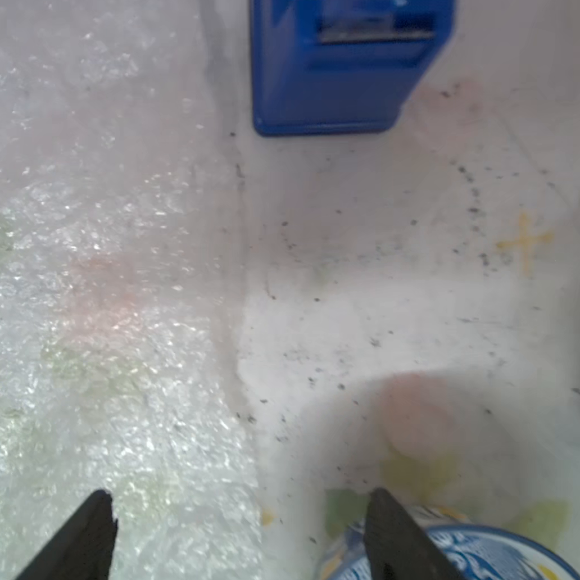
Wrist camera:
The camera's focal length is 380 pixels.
Q: Determine the axial distance between the fingertips and the blue patterned bowl at 499,574.
A: 0.8 inches.
Q: Which direction, left or right, aligns the end effector with the blue patterned bowl at 499,574?
A: Right.
Q: From the camera, how far is the blue tape dispenser at 346,37?
A: 3.8 inches.
Q: Test item: indicate whether the blue tape dispenser at 346,37 is located left or right of the gripper.
A: Right.
Q: In the eye-in-hand camera, how far vertically is the blue tape dispenser at 346,37 from the gripper's approach line?
A: 3.8 inches up.
